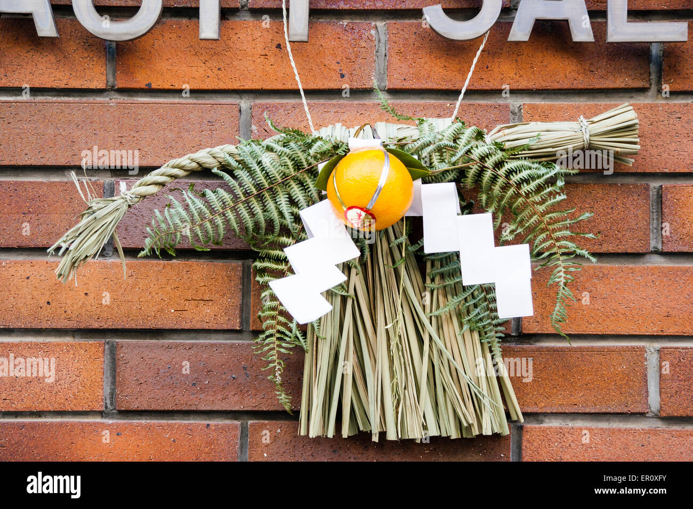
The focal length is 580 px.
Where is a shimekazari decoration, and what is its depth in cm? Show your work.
Location: (378, 257)
Edge pixels: (53, 248), (589, 257)
Span in the image = √((589 - 53)² + (257 - 248)²) = 536 px
Real span ≈ 45.2 cm
Depth = focal length · real span / span in the image = 580 · 45.2 / 536 = 48.9 cm
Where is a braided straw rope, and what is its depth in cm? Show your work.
Location: (210, 158)
Edge pixels: (48, 250), (634, 113)
Span in the image = √((634 - 48)² + (250 - 113)²) = 602 px
Real span ≈ 50.8 cm
Depth = focal length · real span / span in the image = 580 · 50.8 / 602 = 48.9 cm
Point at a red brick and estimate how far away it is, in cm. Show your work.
Location: (367, 448)
Edge pixels: (248, 444), (508, 452)
Span in the image = √((508 - 248)² + (452 - 444)²) = 260 px
Real span ≈ 24.3 cm
Depth = focal length · real span / span in the image = 580 · 24.3 / 260 = 54.2 cm
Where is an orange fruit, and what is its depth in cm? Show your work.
Location: (364, 186)
Edge pixels: (329, 178), (411, 199)
Span in the image = √((411 - 329)² + (199 - 178)²) = 85 px
Real span ≈ 6.3 cm
Depth = focal length · real span / span in the image = 580 · 6.3 / 85 = 43.0 cm
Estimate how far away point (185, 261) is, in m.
0.557
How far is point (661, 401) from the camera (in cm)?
55.1
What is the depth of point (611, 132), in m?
0.508
